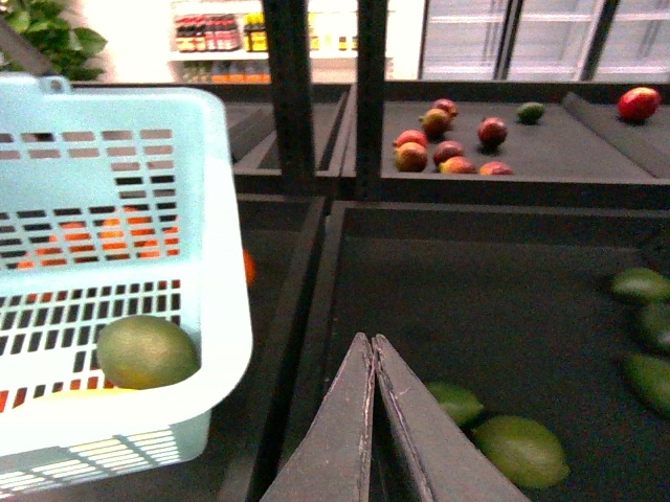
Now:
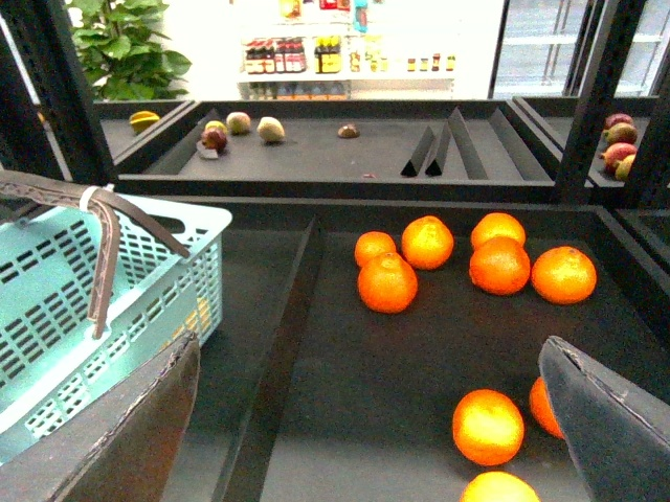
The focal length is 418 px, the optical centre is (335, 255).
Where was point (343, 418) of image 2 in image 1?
hidden
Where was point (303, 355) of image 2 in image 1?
hidden
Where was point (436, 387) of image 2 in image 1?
hidden
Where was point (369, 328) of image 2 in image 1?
hidden
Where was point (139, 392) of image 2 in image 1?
on the gripper
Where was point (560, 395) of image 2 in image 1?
on the gripper
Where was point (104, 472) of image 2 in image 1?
on the gripper
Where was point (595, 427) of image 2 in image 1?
on the gripper
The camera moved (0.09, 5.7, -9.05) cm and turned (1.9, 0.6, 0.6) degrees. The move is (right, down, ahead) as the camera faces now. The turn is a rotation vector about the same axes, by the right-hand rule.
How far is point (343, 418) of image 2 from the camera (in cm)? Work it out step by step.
Same point in image 1: hidden, so can't triangulate
Estimated depth ≈ 54.7 cm
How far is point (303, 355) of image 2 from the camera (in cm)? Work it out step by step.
Same point in image 1: hidden, so can't triangulate
Estimated depth ≈ 63.5 cm
